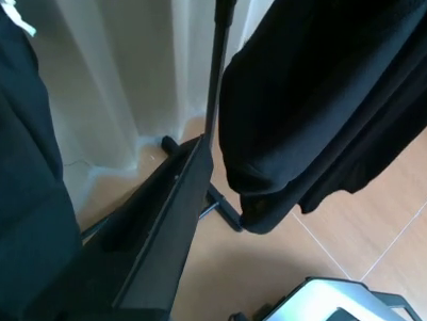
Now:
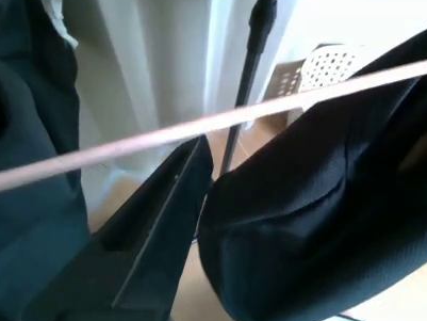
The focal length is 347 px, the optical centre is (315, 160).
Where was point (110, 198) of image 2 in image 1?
[92, 197]
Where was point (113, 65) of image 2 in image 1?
[75, 54]
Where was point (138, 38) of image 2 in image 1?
[98, 23]
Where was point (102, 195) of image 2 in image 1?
[85, 195]
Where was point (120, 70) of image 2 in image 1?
[84, 59]
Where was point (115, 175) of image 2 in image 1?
[94, 173]
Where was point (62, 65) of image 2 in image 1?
[22, 55]
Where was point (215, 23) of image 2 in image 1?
[177, 0]
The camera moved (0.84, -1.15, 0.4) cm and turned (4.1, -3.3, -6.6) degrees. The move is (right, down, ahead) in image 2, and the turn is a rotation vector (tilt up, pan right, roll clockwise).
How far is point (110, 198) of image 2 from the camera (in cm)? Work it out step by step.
Match in image 1: (92, 197)
Lens distortion: small
Without the rotation = (92, 197) rotated by (-4.1, 3.3, 6.6) degrees = (114, 196)
Shift in x = 114 - 110 = 4 px, too small to triangulate
Depth by eye ~ 107.2 cm
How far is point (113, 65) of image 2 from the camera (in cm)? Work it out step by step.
Match in image 1: (75, 54)
Lens distortion: small
Without the rotation = (75, 54) rotated by (-4.1, 3.3, 6.6) degrees = (119, 60)
Shift in x = 119 - 113 = 6 px, too small to triangulate
Depth by eye ~ 60.4 cm
